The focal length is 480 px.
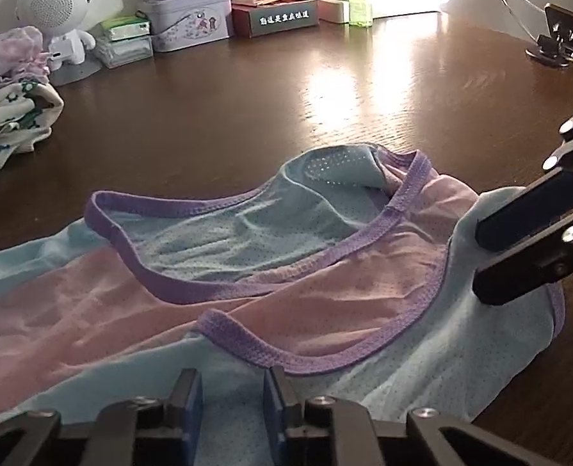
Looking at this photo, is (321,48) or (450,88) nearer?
(450,88)

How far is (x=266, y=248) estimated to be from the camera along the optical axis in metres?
0.24

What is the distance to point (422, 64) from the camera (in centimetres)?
46.5

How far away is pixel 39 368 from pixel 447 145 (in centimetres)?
29.0

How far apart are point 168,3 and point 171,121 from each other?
8.95 inches

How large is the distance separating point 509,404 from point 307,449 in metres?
0.11

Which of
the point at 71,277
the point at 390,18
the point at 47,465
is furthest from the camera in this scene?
the point at 390,18

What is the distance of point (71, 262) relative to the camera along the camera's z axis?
22.2 centimetres

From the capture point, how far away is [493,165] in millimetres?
303

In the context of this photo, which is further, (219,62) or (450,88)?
(219,62)

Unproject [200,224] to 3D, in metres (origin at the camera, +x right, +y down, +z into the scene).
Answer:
(-0.046, -0.004, 0.250)

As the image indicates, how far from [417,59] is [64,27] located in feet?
1.27

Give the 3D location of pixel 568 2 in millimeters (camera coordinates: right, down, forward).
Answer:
(805, -652, 1048)

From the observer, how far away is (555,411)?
158mm

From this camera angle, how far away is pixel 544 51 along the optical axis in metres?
0.50

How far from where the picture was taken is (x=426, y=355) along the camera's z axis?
0.17m

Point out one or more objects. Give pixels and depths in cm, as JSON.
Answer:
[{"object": "brown wooden table", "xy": [233, 113], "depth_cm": 37.2}, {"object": "phone stand", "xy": [560, 37], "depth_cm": 52.0}]

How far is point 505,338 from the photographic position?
6.98 inches
